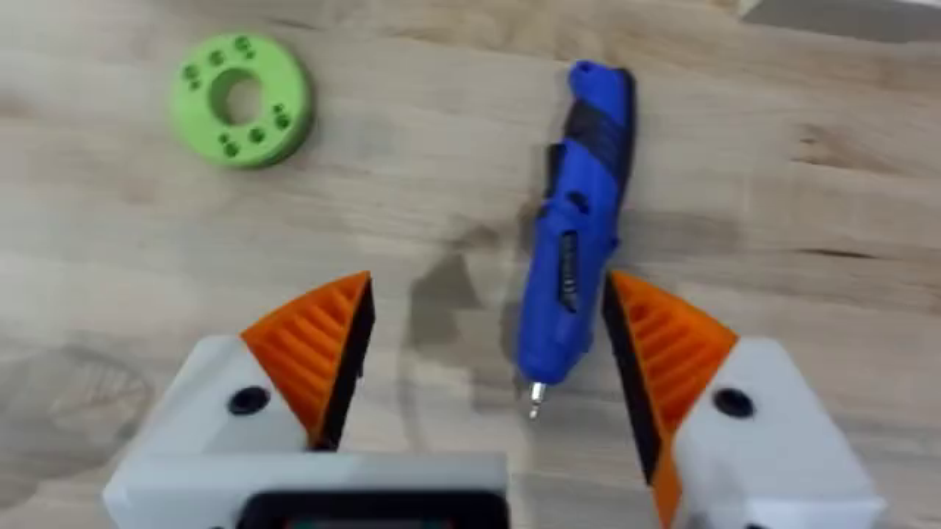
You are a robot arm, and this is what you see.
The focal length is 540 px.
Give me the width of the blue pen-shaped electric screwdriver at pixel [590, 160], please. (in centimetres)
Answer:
4.9 cm
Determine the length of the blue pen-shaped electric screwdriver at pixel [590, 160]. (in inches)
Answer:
7.8 in
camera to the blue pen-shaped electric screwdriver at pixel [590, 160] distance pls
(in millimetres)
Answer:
330 mm
